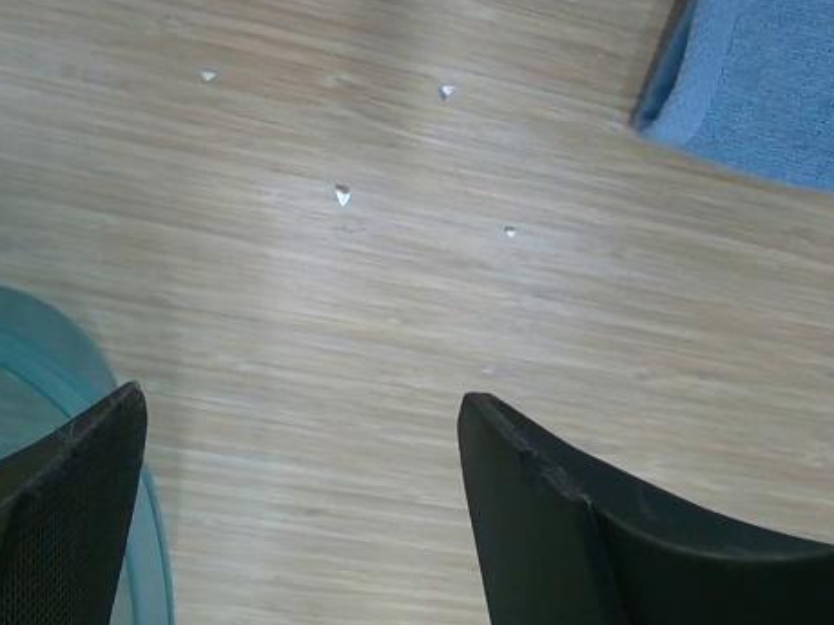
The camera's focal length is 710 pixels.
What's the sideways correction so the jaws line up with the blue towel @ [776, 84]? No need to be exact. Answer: right: 15 centimeters
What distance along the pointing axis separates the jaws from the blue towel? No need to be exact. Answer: 13 centimeters
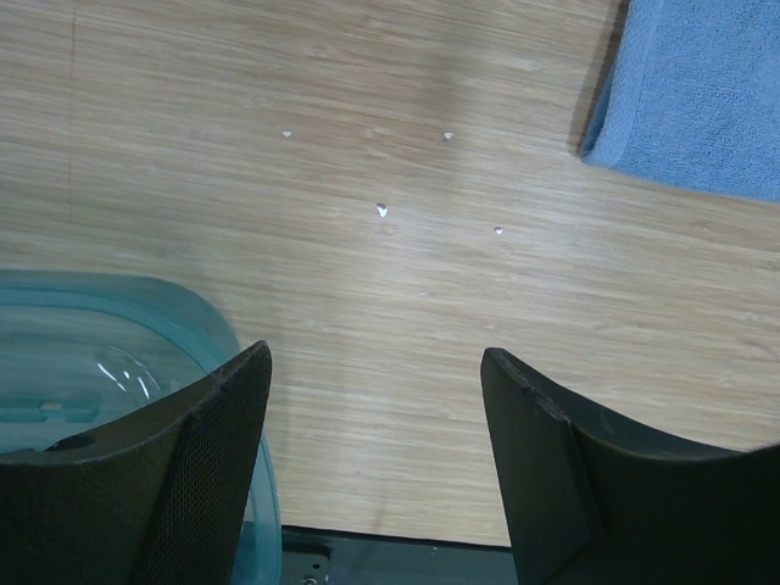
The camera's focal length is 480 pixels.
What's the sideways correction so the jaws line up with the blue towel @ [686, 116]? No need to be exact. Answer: right: 15 centimeters
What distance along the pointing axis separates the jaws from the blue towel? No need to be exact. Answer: 13 centimeters
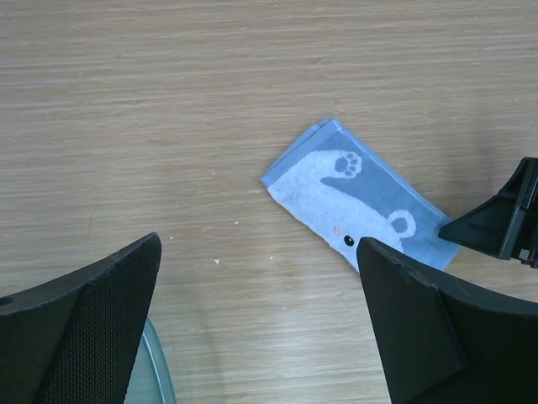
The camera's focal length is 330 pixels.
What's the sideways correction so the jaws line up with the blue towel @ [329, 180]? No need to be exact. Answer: right: 8 centimeters
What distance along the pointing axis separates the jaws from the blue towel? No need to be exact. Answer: 20 centimeters
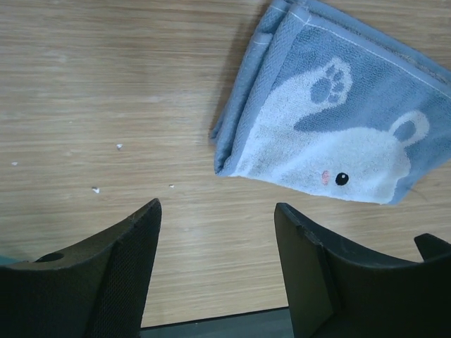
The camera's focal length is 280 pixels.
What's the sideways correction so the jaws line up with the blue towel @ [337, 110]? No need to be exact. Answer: right: 9 centimeters
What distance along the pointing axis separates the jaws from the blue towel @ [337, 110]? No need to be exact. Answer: 10 centimeters
